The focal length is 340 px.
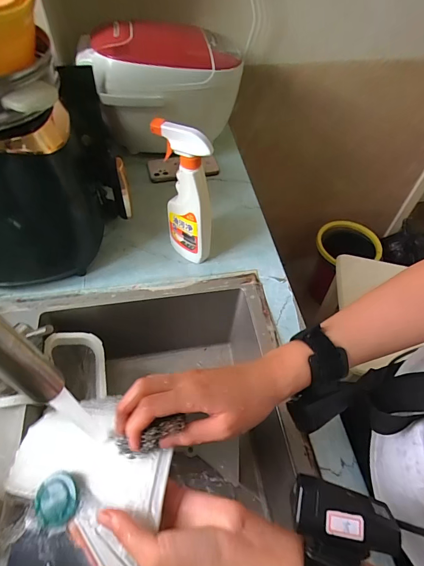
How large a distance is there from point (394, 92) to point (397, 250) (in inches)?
27.33

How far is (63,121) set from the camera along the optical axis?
51.9 cm

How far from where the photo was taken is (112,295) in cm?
60.6

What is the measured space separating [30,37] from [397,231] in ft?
5.68

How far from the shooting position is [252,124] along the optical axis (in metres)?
1.19

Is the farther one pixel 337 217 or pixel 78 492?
pixel 337 217

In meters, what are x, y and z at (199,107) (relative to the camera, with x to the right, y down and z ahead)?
(-0.030, -0.415, 0.804)

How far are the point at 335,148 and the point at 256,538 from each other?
1.41 m

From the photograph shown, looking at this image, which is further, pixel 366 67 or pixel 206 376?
pixel 366 67

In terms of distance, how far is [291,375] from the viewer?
29.8 centimetres

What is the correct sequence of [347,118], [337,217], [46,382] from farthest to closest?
1. [337,217]
2. [347,118]
3. [46,382]

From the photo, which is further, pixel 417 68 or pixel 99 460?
pixel 417 68

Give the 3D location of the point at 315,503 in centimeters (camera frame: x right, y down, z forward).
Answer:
(7.1, 15.2, 23.4)

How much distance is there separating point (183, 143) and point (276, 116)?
85.1cm

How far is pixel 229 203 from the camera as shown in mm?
778

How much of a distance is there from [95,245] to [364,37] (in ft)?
2.94

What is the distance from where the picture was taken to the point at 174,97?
74.9 cm

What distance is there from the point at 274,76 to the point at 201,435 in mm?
1087

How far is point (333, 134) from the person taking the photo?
1312 millimetres

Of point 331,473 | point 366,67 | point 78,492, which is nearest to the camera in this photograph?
point 78,492

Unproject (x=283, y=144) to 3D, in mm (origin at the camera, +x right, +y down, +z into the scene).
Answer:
(275, -535, 1316)

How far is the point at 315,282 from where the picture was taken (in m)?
1.75

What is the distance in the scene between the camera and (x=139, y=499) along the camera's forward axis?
264mm
